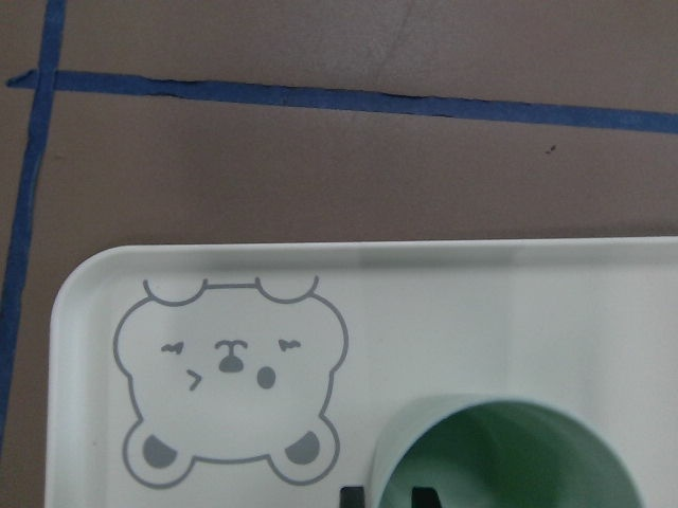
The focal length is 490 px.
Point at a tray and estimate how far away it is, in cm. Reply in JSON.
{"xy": [225, 375], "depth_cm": 21.6}
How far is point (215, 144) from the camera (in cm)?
22.8
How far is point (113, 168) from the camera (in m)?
0.226
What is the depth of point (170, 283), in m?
0.219
